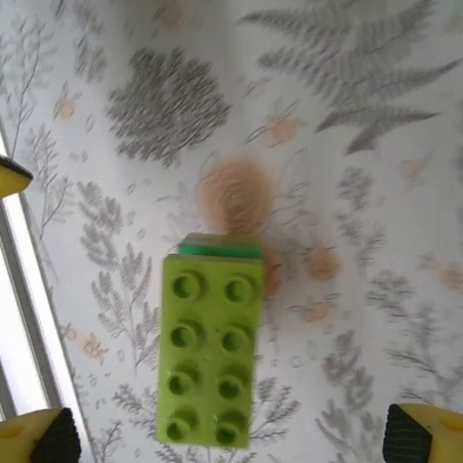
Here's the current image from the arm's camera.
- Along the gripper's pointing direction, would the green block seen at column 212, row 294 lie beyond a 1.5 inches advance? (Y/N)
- Y
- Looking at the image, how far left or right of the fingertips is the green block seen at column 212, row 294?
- left: 0.2 inches
